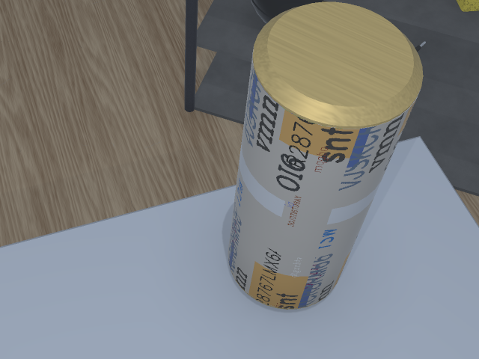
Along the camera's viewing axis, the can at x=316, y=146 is 7.9 inches out.
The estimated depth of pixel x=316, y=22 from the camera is 8.3 inches.
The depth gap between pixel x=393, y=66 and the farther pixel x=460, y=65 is 36.8 inches.
